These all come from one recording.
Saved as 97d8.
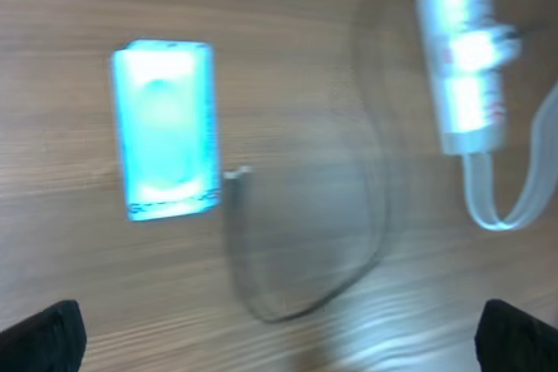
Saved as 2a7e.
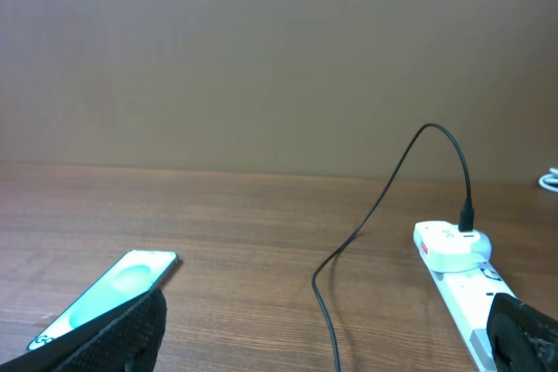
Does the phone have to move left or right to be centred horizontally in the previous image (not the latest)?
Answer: right
